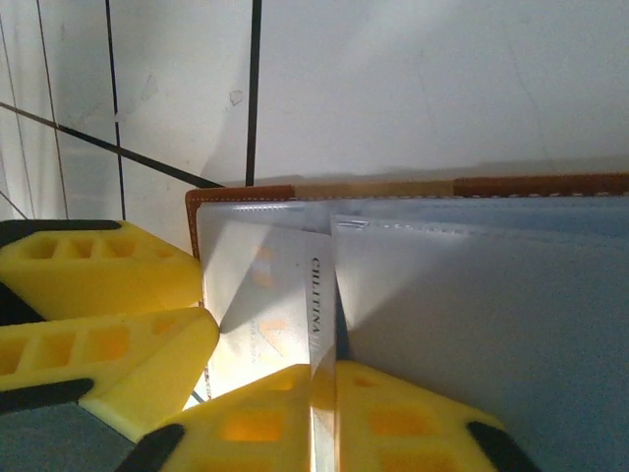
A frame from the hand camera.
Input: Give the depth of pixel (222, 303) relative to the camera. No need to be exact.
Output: 13 cm
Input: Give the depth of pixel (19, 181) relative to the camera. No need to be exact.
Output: 35 cm
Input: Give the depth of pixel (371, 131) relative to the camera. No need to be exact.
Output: 8 cm
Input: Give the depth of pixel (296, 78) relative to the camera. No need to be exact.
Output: 10 cm
